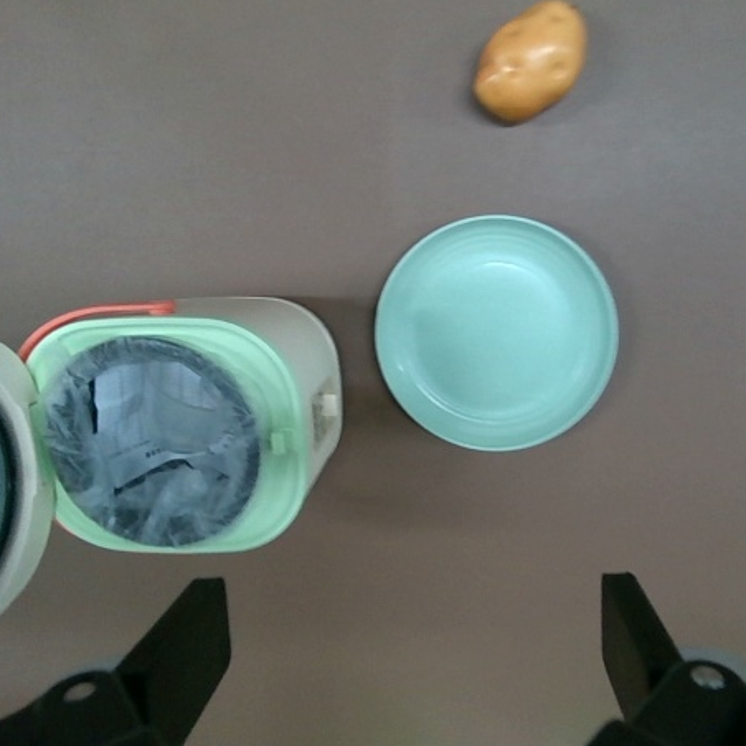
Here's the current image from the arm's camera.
- Along the approach vector, what's the offset from the TCP to the potato?
- 333 millimeters
- Test item: indicate whether the potato is located left or right of the gripper.
- right
